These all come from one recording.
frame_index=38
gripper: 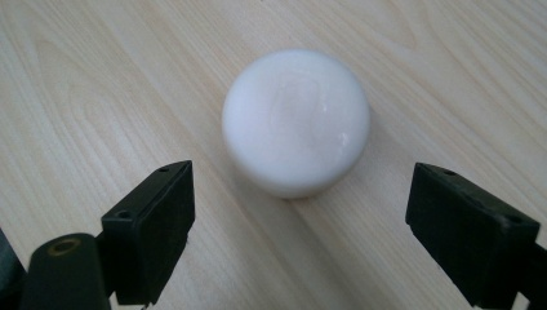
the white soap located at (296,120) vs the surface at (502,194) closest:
the white soap located at (296,120)
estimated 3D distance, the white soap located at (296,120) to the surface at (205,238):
3.0 inches
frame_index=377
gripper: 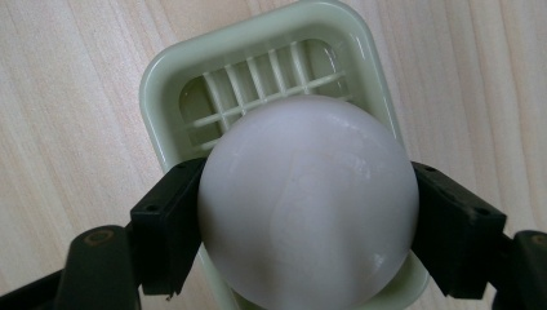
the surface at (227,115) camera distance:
4.5 inches
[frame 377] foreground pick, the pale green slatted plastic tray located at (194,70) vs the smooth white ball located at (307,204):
the smooth white ball
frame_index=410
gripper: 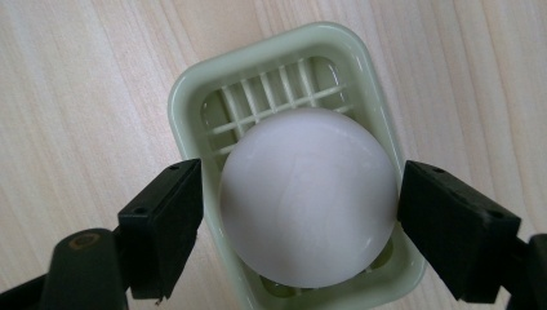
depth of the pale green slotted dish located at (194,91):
4.4 inches
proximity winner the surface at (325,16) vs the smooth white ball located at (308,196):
the smooth white ball located at (308,196)
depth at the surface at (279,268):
3.9 inches
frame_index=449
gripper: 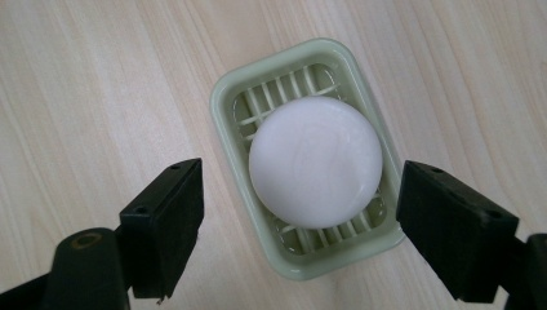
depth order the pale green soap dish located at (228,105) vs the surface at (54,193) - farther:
the surface at (54,193)
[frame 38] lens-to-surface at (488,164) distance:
5.9 inches
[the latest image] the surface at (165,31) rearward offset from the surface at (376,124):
1.4 inches
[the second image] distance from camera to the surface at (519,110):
5.2 inches
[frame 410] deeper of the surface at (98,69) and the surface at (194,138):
the surface at (98,69)
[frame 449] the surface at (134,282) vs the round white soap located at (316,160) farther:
the round white soap located at (316,160)
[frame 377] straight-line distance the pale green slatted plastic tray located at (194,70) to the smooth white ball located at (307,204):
2.5 inches
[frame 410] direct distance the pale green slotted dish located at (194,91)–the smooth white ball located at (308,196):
2.4 inches
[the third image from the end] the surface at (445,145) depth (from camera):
5.3 inches
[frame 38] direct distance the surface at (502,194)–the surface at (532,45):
3.6 inches
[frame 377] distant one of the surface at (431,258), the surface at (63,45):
the surface at (63,45)
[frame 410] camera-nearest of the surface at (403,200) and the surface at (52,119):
the surface at (403,200)
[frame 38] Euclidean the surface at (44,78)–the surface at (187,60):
3.3 inches
